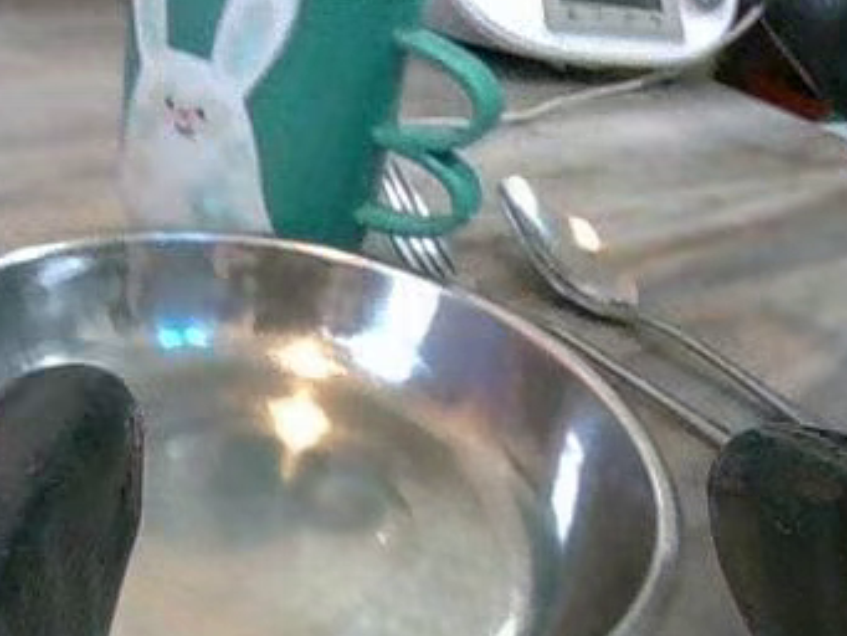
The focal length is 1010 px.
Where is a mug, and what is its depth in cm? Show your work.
Location: (276, 36)
Edge pixels: (128, 61), (501, 100)
Span in the image = sqrt((501 - 128)**2 + (100 - 61)**2) = 375 px
Actual span ~ 9.9 cm
Depth = focal length * actual span / span in the image = 1010 * 9.9 / 375 = 26.7 cm
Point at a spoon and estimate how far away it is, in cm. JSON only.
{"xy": [557, 242], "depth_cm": 34.6}
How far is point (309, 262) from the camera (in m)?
0.264
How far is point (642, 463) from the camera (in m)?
0.213
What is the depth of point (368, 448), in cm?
23.9
